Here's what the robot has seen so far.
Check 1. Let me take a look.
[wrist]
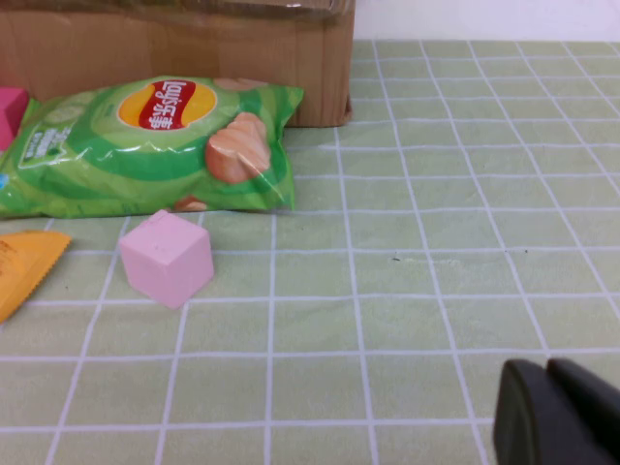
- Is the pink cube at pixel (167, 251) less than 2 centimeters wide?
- No
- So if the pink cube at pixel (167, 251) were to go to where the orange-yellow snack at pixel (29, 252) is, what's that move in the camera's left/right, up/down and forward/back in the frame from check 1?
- Left 8.4 centimeters, down 0.1 centimeters, forward 2.2 centimeters
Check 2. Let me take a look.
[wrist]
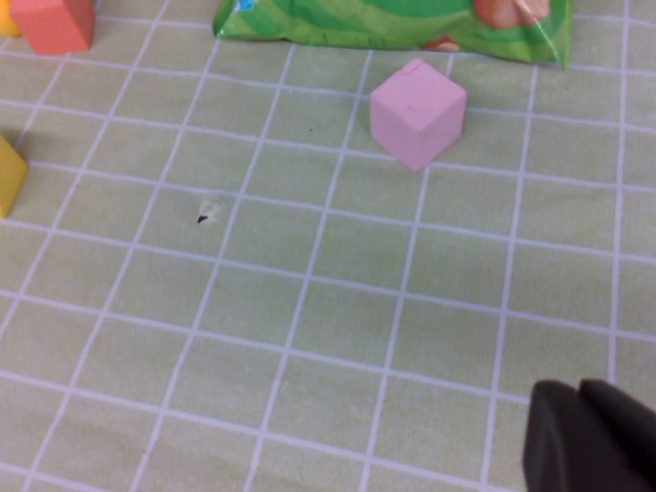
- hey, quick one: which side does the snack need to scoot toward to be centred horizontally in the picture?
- Left
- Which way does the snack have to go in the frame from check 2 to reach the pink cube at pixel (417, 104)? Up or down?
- Down
